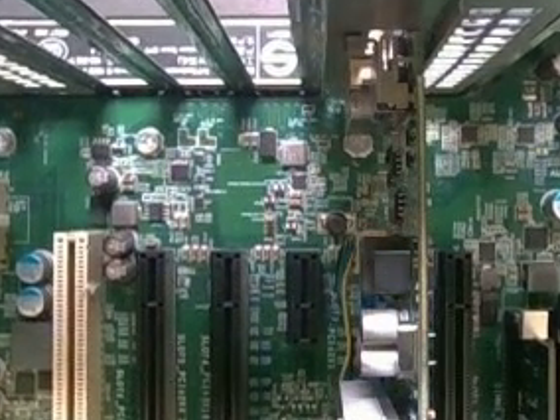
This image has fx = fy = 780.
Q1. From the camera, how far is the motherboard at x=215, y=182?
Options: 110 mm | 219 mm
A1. 219 mm

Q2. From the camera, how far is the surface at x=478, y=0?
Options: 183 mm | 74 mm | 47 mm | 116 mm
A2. 116 mm

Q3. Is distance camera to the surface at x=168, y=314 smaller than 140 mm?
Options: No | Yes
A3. No

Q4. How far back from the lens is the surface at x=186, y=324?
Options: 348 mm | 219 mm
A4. 219 mm

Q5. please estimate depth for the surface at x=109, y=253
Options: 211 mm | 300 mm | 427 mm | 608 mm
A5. 211 mm

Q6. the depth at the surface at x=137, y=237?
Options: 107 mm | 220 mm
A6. 220 mm

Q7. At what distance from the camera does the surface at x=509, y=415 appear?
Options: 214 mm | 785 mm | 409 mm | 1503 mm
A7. 214 mm

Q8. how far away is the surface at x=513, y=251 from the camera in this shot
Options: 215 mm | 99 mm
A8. 215 mm

